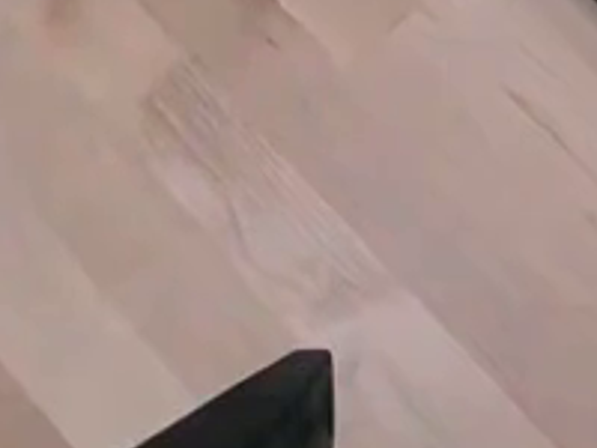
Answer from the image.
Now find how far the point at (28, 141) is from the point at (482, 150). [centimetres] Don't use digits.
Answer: Twenty centimetres.
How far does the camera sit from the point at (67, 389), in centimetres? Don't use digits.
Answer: Forty-one centimetres.
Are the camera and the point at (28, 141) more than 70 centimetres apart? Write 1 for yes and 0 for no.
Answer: 0
